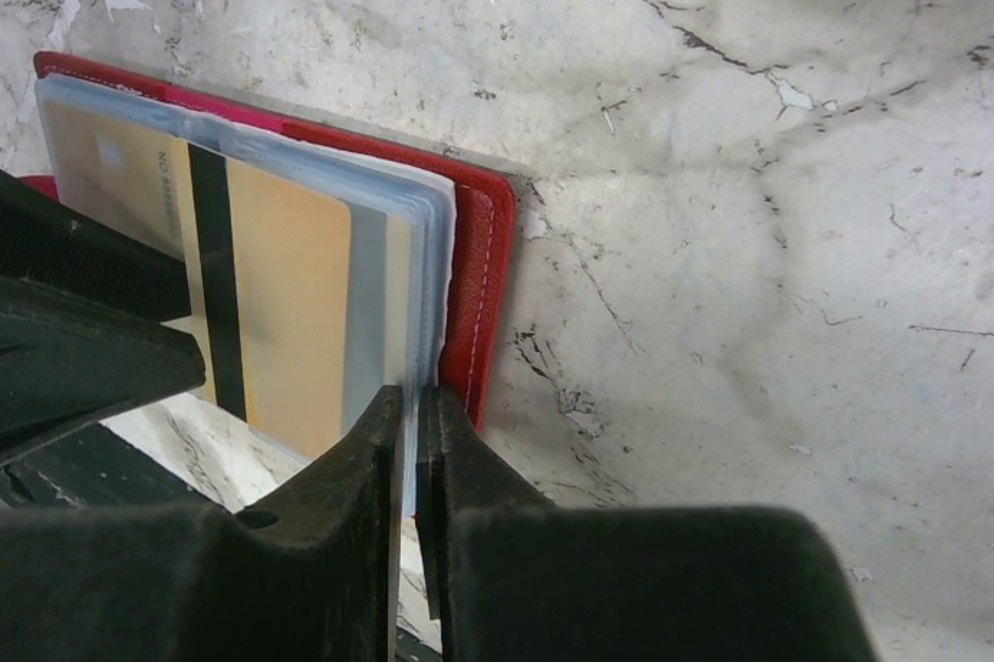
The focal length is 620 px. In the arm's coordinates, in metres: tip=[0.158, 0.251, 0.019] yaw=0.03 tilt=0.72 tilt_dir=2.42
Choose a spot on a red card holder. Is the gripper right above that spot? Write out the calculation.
Red card holder: at (480, 187)
Going straight down, the gripper lands at: (439, 381)
Error right in the picture ≈ 0.014 m
Error up in the picture ≈ 0.051 m
Picture right, in the arm's axes = (cos(yaw), sin(yaw)) = (cos(0.03), sin(0.03)) = (1.000, 0.030)
Picture up, in the arm's axes = (-sin(yaw), cos(yaw)) = (-0.030, 1.000)
Move = error right * picture right + error up * picture up = 0.014 * (1.000, 0.030) + 0.051 * (-0.030, 1.000) = (0.012, 0.051) m
Target = tip + move = (0.158, 0.251) + (0.012, 0.051) = (0.170, 0.302) m
Distance to move = sqrt(0.012^2 + 0.051^2) = 0.052 m
Lined up (within 0.02 m)? 0.052 >= 0.02, so no
